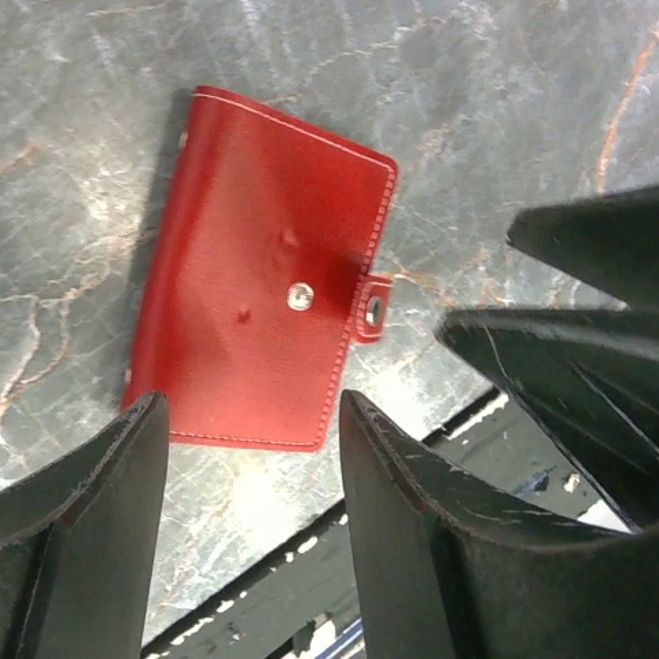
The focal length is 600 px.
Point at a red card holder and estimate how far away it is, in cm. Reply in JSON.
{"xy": [264, 291], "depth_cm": 18.7}
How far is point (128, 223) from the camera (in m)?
0.179
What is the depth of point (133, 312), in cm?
18.7
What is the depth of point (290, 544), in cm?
24.6
